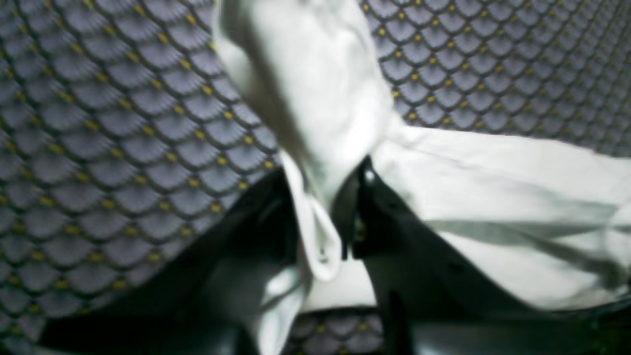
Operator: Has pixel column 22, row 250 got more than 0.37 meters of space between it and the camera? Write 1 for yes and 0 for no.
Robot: 0
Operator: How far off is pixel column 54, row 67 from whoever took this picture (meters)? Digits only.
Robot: 0.203
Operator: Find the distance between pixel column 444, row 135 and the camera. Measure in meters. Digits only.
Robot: 0.243
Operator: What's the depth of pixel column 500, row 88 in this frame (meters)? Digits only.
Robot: 0.283
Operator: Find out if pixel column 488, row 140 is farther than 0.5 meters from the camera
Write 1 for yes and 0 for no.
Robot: 0
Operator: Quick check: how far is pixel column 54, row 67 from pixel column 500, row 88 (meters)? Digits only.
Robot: 0.405
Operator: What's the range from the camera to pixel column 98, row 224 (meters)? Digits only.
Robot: 0.203
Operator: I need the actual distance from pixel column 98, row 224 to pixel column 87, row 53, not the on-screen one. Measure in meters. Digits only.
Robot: 0.135
